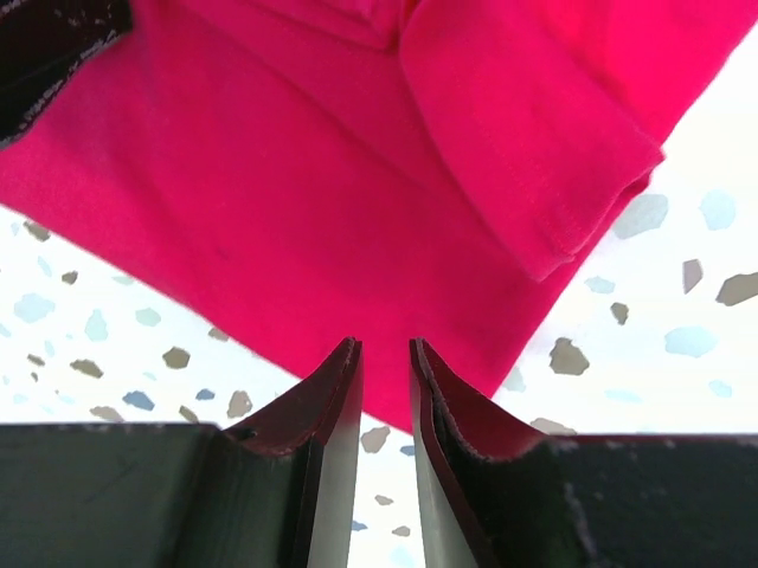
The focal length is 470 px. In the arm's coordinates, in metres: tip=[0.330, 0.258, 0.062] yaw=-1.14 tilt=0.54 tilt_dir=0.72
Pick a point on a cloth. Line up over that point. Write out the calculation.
Cloth: at (411, 166)
Where the gripper would land: (403, 298)
Offset right in the image ≈ 0.004 m
Offset up in the image ≈ 0.053 m
Image right, in the arm's axes = (cos(yaw), sin(yaw)) = (cos(-1.14), sin(-1.14)) = (0.418, -0.909)
Image up, in the arm's axes = (-sin(yaw), cos(yaw)) = (0.909, 0.418)
Move = offset right × image right + offset up × image up = 0.004 × (0.418, -0.909) + 0.053 × (0.909, 0.418) = (0.050, 0.019) m
New position = tip + move = (0.330, 0.258) + (0.050, 0.019) = (0.380, 0.277) m
Distance to move = √(0.050² + 0.019²) = 0.053 m
Already lined up (within 0.02 m)? 0.053 ≥ 0.02, so no
